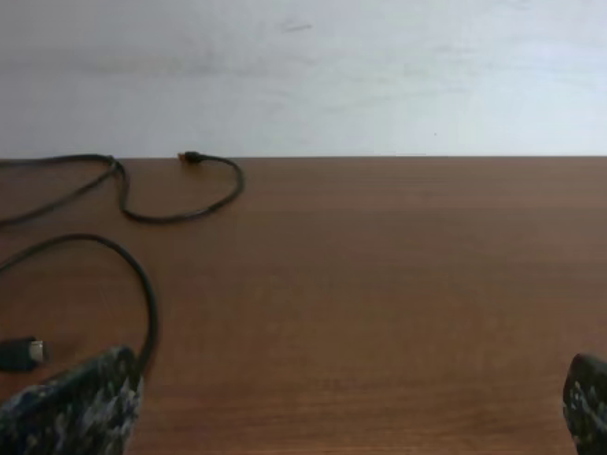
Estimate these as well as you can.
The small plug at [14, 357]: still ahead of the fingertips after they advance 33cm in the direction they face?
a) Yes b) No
b
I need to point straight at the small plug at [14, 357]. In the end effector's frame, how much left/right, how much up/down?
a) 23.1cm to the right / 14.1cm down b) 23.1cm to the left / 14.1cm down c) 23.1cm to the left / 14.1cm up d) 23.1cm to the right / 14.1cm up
b
